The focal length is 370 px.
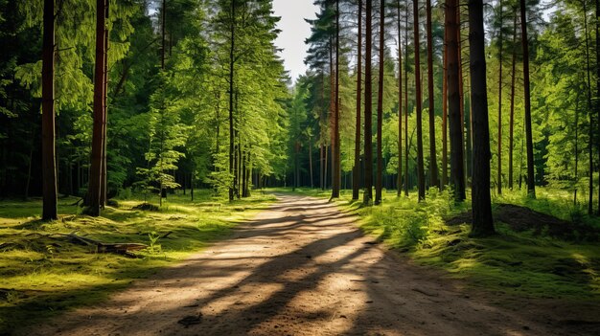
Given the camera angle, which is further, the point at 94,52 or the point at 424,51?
the point at 424,51

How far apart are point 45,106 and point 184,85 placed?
55.3 ft

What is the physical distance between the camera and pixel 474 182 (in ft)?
31.0

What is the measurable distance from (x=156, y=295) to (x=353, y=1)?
24176mm

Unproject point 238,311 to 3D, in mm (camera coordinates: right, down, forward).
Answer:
(-750, 1745, 4535)

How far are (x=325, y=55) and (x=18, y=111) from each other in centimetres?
2420

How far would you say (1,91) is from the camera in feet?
43.2

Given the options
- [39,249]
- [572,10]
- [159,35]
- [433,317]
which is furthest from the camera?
[159,35]

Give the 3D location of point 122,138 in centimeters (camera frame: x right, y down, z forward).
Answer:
(-1143, -191, 2402)

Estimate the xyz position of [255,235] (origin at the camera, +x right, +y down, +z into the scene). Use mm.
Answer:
(-1492, 2246, 12508)

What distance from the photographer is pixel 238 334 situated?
3781 mm

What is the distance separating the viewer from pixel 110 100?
1986 cm

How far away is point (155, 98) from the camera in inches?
802

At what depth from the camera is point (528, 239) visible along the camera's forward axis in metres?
9.02

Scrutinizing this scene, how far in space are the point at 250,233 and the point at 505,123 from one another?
104 ft

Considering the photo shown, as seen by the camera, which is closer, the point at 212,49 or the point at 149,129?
the point at 149,129

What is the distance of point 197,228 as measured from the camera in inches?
527

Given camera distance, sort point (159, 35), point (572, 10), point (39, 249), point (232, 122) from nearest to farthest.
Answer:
point (39, 249)
point (572, 10)
point (232, 122)
point (159, 35)

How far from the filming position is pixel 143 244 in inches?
356

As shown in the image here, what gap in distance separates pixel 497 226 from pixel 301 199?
25703 mm

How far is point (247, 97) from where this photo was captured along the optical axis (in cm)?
2734

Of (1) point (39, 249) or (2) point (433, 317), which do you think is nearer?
(2) point (433, 317)

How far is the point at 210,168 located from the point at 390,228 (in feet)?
87.5
